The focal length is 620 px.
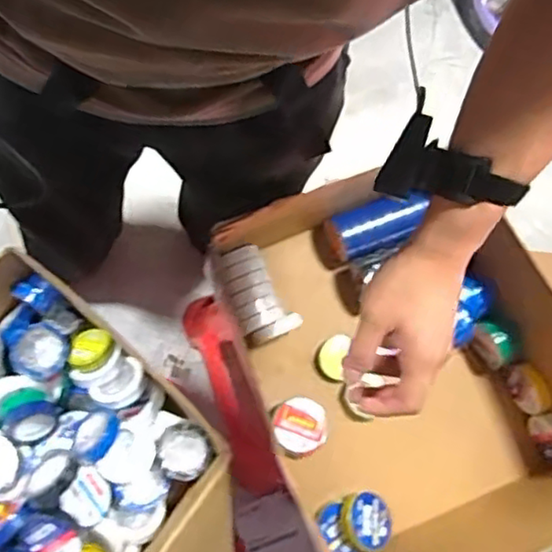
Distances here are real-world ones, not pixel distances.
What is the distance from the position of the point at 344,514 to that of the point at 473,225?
1.705 ft

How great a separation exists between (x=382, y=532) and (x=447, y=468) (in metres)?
0.129

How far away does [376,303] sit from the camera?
0.514 metres

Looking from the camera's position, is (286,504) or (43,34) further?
(286,504)

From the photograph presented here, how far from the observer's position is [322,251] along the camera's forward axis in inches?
37.94

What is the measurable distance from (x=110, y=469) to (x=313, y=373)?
316mm

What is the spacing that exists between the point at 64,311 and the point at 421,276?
0.504 meters

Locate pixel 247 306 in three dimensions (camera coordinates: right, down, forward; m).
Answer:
(-0.043, 0.038, 0.857)

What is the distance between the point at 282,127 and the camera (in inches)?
23.49

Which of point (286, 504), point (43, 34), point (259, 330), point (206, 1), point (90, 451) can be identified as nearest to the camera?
point (206, 1)

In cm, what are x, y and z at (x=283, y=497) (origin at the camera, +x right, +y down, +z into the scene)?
(0.6, 45.8, 138.7)

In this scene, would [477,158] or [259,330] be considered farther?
[259,330]

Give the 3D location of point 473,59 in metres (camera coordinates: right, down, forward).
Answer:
(0.490, -0.553, 1.609)

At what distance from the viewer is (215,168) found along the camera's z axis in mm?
729

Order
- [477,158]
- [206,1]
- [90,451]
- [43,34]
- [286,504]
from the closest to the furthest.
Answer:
[206,1]
[43,34]
[477,158]
[90,451]
[286,504]

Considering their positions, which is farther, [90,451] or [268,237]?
[268,237]

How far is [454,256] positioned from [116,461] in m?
0.501

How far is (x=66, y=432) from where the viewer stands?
80.8 cm

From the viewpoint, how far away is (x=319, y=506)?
2.911 ft

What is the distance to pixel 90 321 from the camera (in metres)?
0.844

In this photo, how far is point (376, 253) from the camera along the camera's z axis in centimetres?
92.0

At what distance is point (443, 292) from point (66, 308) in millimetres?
514

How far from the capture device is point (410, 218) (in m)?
0.912
